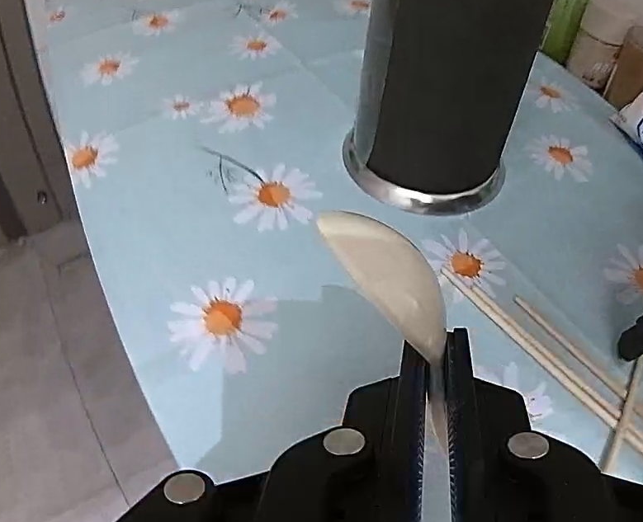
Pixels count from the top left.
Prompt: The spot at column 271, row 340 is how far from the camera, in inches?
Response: 10.7 inches.

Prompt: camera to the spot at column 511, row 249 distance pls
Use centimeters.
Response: 31.5 centimeters.

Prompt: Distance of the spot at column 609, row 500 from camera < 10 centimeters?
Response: Yep.

